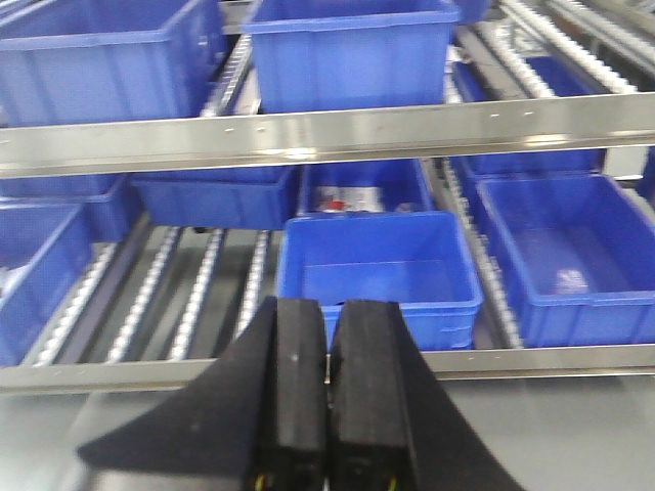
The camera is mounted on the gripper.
I want to know how far the spot at (484, 218) is from the camera.
Around 1.36m.
Length of the straight line joining the spot at (51, 306) and the spot at (260, 246)?
Estimated: 0.55m.
depth of the spot at (51, 306)
Approximately 1.27m.
Work out how far the spot at (381, 447) is from the camera's viewpoint.
Around 0.08m.
the depth at the spot at (339, 73)?
Around 0.83m.
Report the depth difference of the spot at (260, 246) with respect to the spot at (79, 143).
I'd say 0.55m.
What's the distance to the spot at (560, 389) from the camera position?
I'd estimate 1.28m.
How far would I have to move to get from the spot at (560, 389) to the spot at (484, 218) in a straight line?
Approximately 0.47m.
